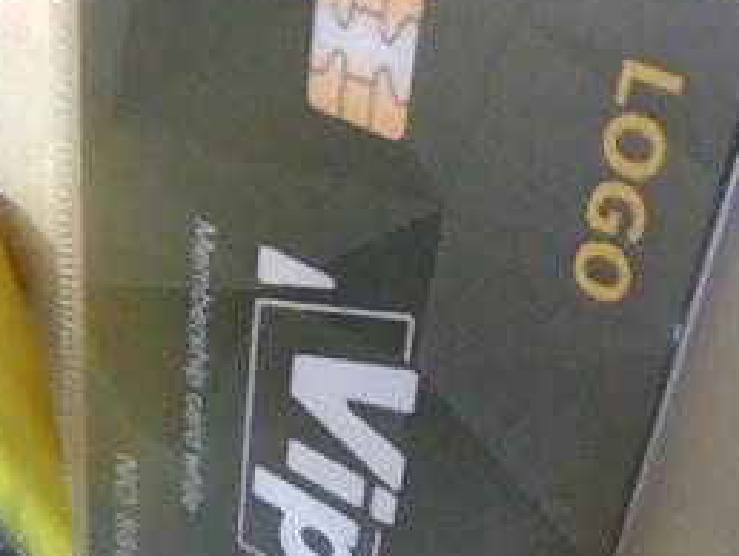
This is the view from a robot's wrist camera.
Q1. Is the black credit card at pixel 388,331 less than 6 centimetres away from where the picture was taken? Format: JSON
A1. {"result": false}

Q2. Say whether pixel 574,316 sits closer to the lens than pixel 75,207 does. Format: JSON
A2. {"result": true}

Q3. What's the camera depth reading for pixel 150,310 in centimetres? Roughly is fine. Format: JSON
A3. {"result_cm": 10}

